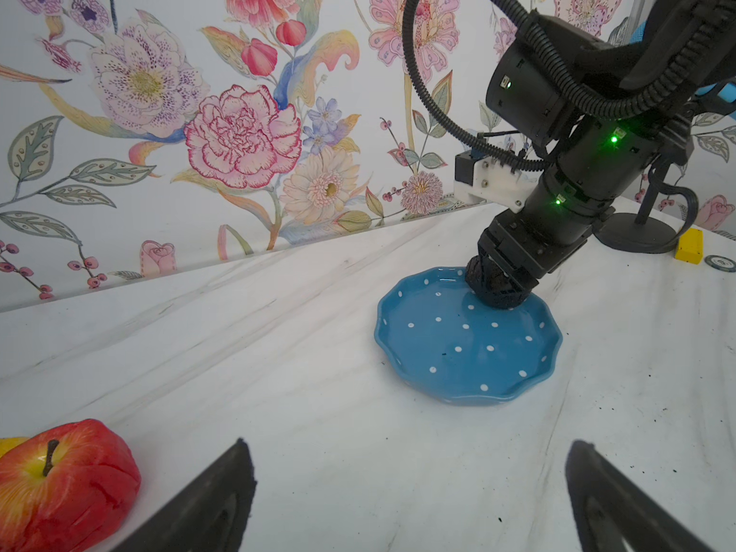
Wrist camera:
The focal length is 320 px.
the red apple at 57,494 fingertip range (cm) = 23.4
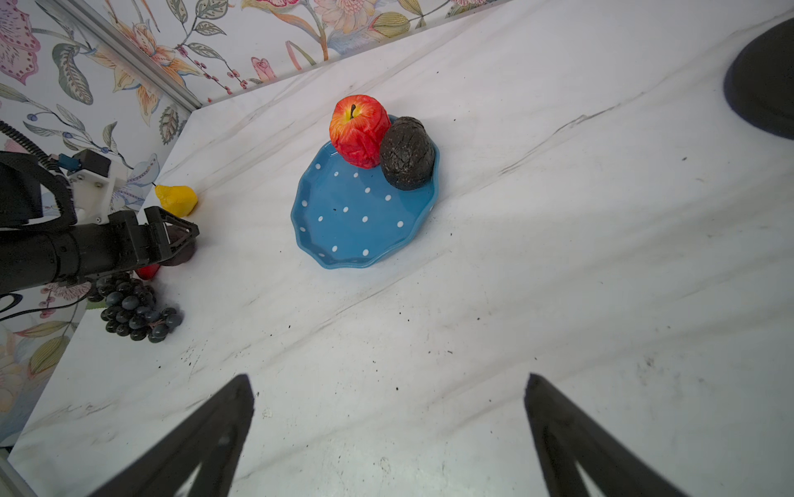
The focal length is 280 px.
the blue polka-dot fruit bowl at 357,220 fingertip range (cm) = 24.7
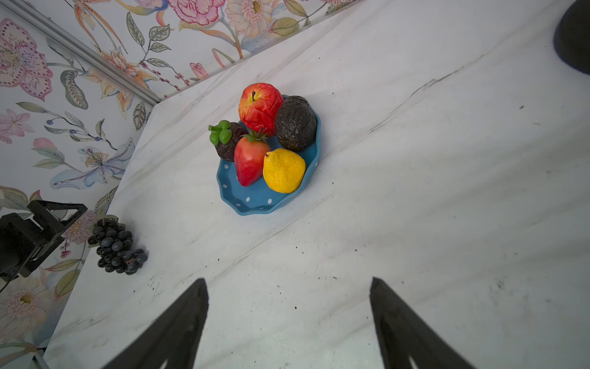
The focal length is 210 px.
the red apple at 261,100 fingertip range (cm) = 25.6
